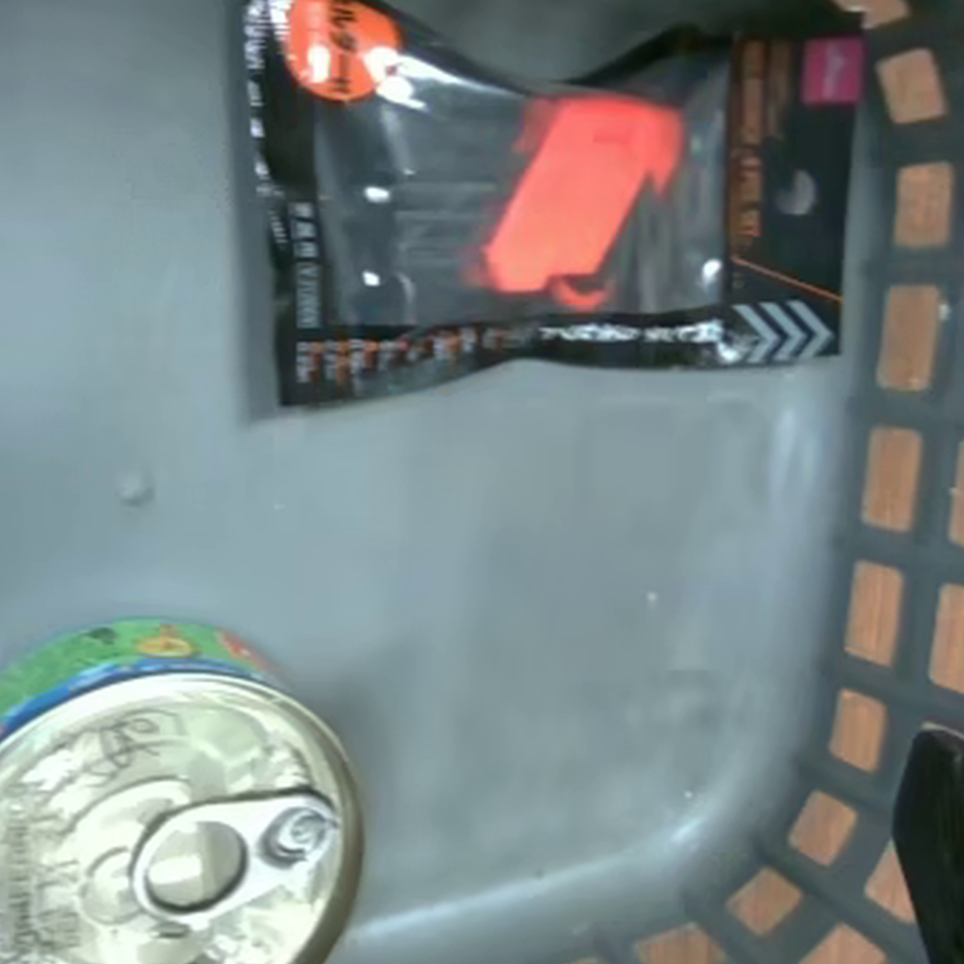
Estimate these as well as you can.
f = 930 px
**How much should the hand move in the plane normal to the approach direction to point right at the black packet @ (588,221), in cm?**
Move the gripper 3.3 centimetres right and 3.1 centimetres up.

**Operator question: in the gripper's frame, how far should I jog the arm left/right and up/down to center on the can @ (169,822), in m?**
The sideways and vertical offset from the gripper's axis to the can @ (169,822) is 0.043 metres left and 0.049 metres down.

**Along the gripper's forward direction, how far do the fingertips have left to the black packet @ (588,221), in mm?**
Something like 126 millimetres.

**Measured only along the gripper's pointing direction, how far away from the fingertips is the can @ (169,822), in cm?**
Approximately 3.9 centimetres.

